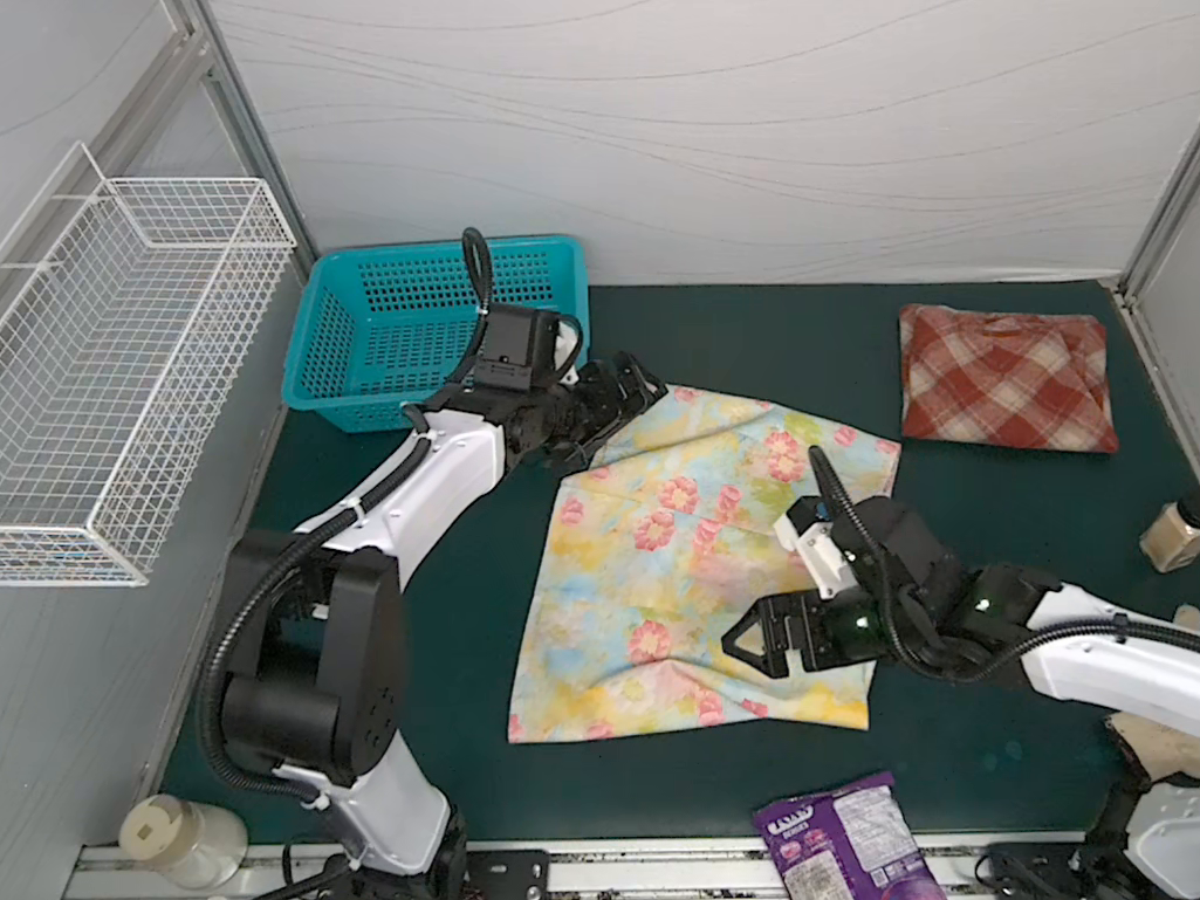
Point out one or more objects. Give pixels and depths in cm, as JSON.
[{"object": "red plaid skirt", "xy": [1010, 377], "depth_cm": 110.7}, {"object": "small jar black lid", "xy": [1186, 527], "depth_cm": 90.1}, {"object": "white wire basket", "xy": [64, 414], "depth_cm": 70.1}]
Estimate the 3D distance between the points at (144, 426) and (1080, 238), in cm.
113.0
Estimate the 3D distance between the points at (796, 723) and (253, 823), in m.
0.506
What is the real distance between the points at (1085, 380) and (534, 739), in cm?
79.1
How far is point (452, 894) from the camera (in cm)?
67.3
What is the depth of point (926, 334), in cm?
112.8
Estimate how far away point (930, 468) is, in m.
1.047
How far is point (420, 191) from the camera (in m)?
1.141
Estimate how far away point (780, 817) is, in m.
0.782
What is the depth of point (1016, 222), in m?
1.189
